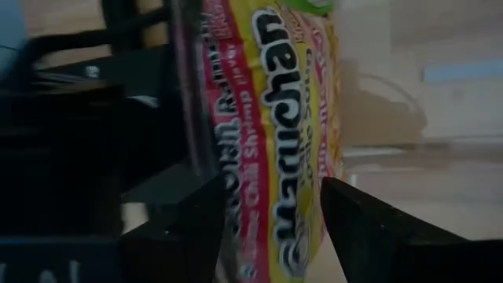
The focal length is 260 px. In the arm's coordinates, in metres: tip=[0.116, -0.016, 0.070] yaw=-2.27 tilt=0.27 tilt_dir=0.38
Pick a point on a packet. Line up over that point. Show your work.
Packet: pixel (268, 59)
Going straight down, the gripper lands at: (276, 188)
Error right in the picture ≈ -0.003 m
Error up in the picture ≈ 0.053 m
Picture right, in the arm's axes = (cos(yaw), sin(yaw)) = (cos(-2.27), sin(-2.27)) = (-0.644, -0.765)
Picture up, in the arm's axes = (-sin(yaw), cos(yaw)) = (0.765, -0.644)
Move = error right × picture right + error up × picture up = -0.003 × (-0.644, -0.765) + 0.053 × (0.765, -0.644) = (0.042, -0.032) m
Target = tip + move = (0.116, -0.016) + (0.042, -0.032) = (0.158, -0.048) m
Distance to move = √(0.042² + (-0.032)²) = 0.053 m
Already lined up (within 0.02 m)? 0.053 ≥ 0.02, so no
